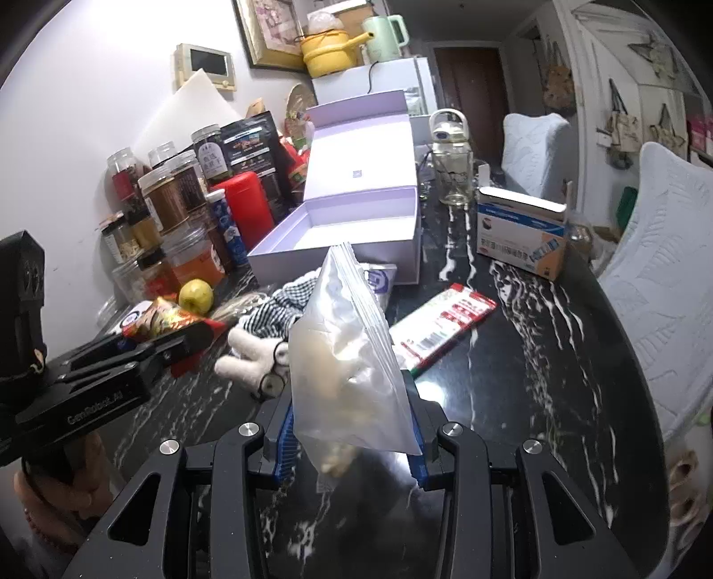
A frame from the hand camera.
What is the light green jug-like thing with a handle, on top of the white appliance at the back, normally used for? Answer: It looks like a kettle or jug, which is used for heating or pouring liquids.
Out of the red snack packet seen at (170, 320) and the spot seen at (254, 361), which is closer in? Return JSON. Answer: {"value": "red snack packet"}
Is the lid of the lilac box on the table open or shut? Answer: Open
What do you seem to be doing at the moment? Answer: Handling a translucent plastic bag
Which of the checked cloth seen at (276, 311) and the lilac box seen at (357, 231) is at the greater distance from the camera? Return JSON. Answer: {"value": "lilac box"}
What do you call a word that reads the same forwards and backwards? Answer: A palindrome
